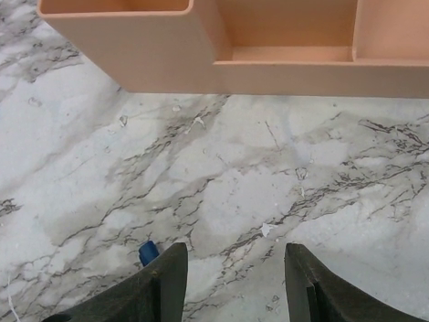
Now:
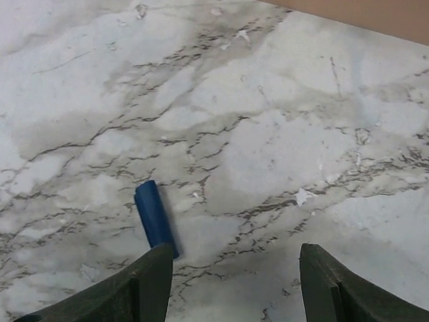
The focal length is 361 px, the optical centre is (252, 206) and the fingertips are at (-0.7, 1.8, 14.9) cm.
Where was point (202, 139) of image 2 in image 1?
[182, 202]
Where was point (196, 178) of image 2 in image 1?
[183, 233]
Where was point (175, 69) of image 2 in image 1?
[154, 155]
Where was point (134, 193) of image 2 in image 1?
[138, 253]
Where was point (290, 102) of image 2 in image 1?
[242, 160]
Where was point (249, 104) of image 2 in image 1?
[212, 169]
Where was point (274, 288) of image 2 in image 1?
[259, 306]
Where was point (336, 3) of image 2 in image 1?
[257, 84]
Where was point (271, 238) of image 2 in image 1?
[249, 266]
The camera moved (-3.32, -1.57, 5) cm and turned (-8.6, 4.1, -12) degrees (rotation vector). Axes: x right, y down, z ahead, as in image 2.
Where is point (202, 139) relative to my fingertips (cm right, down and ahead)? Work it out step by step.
Match in image 1: (182, 202)
Lens distortion: small
With the camera's turn undone = (182, 202) rotated by (8.6, -4.1, 12) degrees = (162, 129)
Disparity in x = 162 − 202 = -40 px
Pixels from centre = 162 − 252 = -90 px
Depth = (focal length × move right − pixels from centre × move ahead) / disparity = (361 × (-3.32) − (-90) × 5) / (-40) = (-1198.52 − (-450)) / (-40) = -748.52 / (-40) = 18.7 cm
Right of the camera = (x − centre x) × depth / focal length = (202 − 252) × 18.7 / 361 = -2.6 cm
Down from the camera = (y − centre y) × depth / focal length = (139 − 206) × 18.7 / 361 = -3.5 cm
From the fingertips = (right, down, depth) − fingertips = (-2.6, -3.5, 18.7) − (-0.7, 1.8, 14.9) = (-1.9, -5.3, 3.8) cm
Between the fingers? no
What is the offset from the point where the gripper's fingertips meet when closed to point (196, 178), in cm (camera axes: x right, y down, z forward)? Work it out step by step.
Match in image 1: (183, 233)
Lens distortion: small
With the camera's turn undone = (183, 233) rotated by (8.6, -4.1, 12) degrees = (157, 161)
Disparity in x = 157 − 196 = -39 px
Pixels from centre = 157 − 252 = -95 px
Depth = (focal length × move right − pixels from centre × move ahead) / disparity = (361 × (-3.32) − (-95) × 5) / (-39) = (-1198.52 − (-475)) / (-39) = -723.52 / (-39) = 18.6 cm
Right of the camera = (x − centre x) × depth / focal length = (196 − 252) × 18.6 / 361 = -2.9 cm
Down from the camera = (y − centre y) × depth / focal length = (178 − 206) × 18.6 / 361 = -1.4 cm
From the fingertips = (right, down, depth) − fingertips = (-2.9, -1.4, 18.6) − (-0.7, 1.8, 14.9) = (-2.2, -3.2, 3.7) cm
Between the fingers? no
